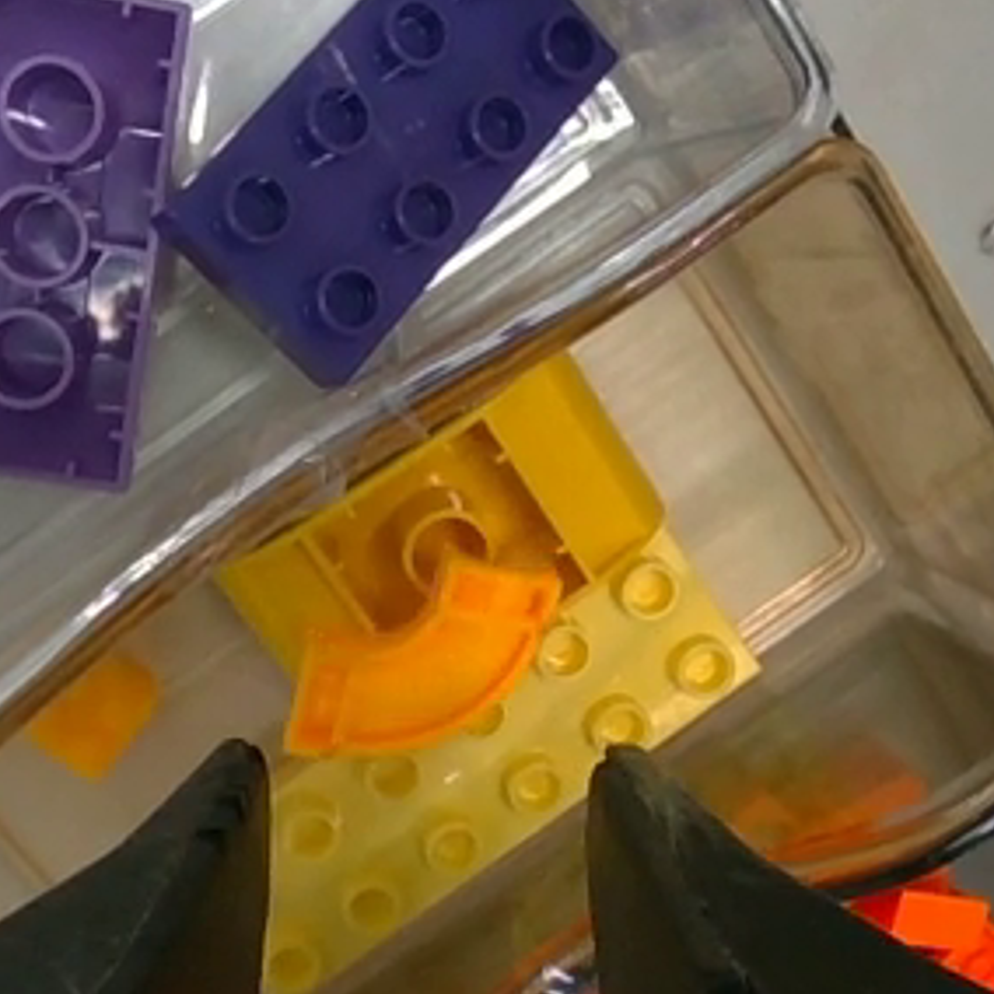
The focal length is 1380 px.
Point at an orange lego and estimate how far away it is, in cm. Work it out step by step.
Location: (85, 747)
Edge pixels: (56, 758), (145, 669)
Apparent span = √((145 − 56)² + (758 − 669)²) = 126 px
Actual span ≈ 1.9 cm
Distance from the camera = focal length × actual span ÷ apparent span = 1380 × 1.9 ÷ 126 = 20.8 cm
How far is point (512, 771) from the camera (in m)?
0.21
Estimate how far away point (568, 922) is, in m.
0.20
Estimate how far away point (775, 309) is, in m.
0.21
